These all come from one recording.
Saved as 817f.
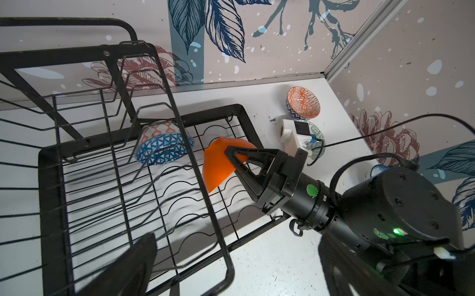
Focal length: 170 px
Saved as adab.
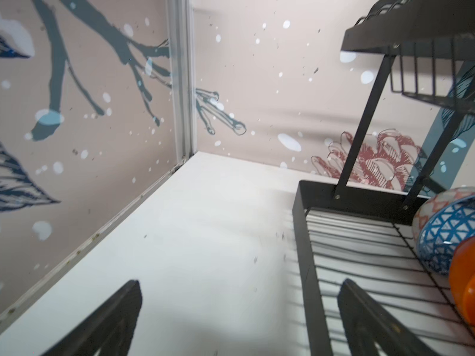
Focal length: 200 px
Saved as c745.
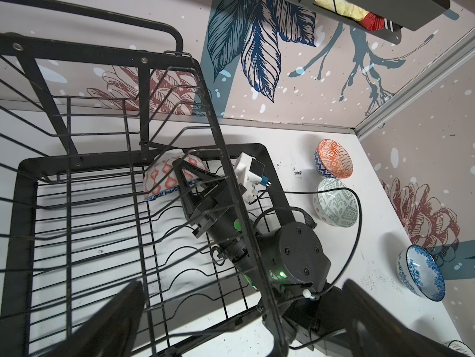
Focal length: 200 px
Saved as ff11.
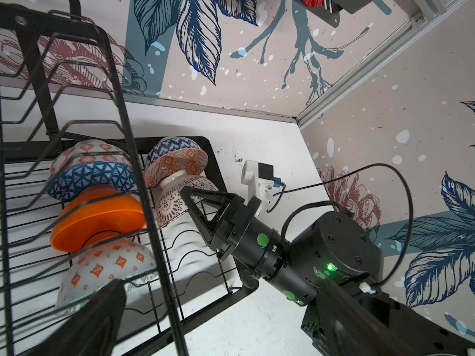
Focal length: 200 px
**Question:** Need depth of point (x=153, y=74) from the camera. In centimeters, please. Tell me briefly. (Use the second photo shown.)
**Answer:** It's roughly 40.2 centimeters from the lens.

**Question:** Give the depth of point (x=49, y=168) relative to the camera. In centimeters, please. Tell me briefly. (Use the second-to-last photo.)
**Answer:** 30.4 centimeters from the camera.

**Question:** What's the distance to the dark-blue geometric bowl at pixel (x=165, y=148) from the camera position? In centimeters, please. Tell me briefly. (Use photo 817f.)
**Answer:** That's 31.7 centimeters.

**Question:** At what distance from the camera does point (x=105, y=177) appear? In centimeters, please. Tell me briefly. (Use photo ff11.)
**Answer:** Point (x=105, y=177) sits about 25.9 centimeters away.

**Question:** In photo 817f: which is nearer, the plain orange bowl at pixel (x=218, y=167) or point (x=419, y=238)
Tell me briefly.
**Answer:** Point (x=419, y=238) is closest.

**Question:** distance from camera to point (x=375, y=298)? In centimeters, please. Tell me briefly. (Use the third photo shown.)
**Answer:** Close to 46.9 centimeters.

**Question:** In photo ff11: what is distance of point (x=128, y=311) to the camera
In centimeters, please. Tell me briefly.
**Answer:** 28.8 centimeters.

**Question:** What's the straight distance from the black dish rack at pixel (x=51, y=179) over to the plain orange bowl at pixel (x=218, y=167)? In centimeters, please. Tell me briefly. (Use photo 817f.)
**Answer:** Somewhere around 30.7 centimeters.

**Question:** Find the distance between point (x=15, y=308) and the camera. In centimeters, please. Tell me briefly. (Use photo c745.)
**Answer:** It's roughly 23.8 centimeters from the lens.

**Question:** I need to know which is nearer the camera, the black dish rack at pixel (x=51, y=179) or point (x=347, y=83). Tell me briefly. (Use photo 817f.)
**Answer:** The black dish rack at pixel (x=51, y=179), by the look of it.

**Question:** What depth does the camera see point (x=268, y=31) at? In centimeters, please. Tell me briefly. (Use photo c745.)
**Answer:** Depth: 40.3 centimeters.

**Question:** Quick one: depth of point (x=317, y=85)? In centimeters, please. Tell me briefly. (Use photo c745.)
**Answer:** Somewhere near 55.9 centimeters.

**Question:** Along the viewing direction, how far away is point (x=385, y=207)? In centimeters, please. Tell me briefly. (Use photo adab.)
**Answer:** Roughly 30.7 centimeters from the viewpoint.

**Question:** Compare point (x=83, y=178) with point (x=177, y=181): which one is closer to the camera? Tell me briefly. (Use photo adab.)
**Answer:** Point (x=83, y=178), by the look of it.

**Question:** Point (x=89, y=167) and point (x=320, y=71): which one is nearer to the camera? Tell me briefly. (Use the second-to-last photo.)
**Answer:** Pretty sure it's point (x=89, y=167).

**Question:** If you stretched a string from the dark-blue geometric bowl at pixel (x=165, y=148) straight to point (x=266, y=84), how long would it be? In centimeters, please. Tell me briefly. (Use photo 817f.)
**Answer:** Close to 42.8 centimeters.

